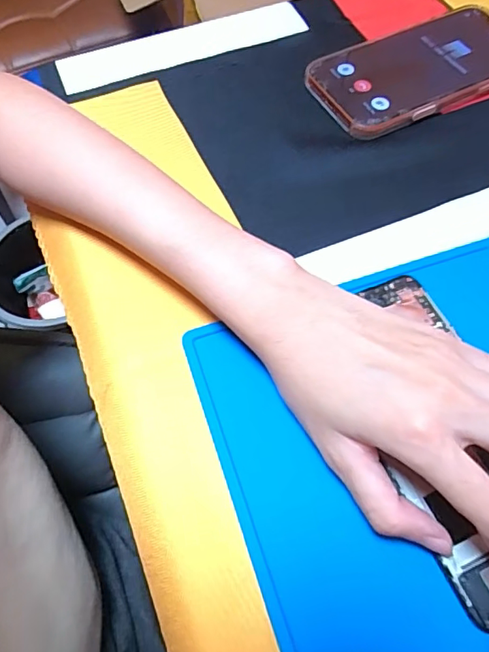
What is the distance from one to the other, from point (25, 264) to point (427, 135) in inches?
29.70

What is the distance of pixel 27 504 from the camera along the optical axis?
13.80 inches

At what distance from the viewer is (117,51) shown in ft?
1.266

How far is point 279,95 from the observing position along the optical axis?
35.1 centimetres

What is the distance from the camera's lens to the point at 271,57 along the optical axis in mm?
376

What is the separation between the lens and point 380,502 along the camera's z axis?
0.713ft

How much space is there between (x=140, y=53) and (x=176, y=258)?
0.254m

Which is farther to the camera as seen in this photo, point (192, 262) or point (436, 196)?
point (436, 196)

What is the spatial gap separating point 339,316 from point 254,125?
6.98 inches

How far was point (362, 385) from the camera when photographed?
0.211 metres

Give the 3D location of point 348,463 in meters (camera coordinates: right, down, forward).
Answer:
(0.044, 0.057, 0.222)

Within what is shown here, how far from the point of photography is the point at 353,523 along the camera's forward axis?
232 mm

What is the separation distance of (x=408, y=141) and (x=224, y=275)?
0.619 feet

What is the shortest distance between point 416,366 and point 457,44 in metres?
0.288

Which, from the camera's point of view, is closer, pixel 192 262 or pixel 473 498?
pixel 473 498

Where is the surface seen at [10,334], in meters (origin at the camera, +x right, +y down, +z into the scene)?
(-0.212, 0.007, 0.443)

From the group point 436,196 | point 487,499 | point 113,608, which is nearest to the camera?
point 487,499

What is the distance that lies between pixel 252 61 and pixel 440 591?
0.358 meters

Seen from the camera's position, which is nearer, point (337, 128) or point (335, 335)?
point (335, 335)

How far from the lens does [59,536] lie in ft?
1.185

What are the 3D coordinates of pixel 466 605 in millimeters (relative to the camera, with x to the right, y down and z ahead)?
(88, 110, 219)

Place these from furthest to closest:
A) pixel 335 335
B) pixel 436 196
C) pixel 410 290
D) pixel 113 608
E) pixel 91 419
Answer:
1. pixel 91 419
2. pixel 113 608
3. pixel 436 196
4. pixel 410 290
5. pixel 335 335

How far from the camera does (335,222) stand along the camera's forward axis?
0.303m
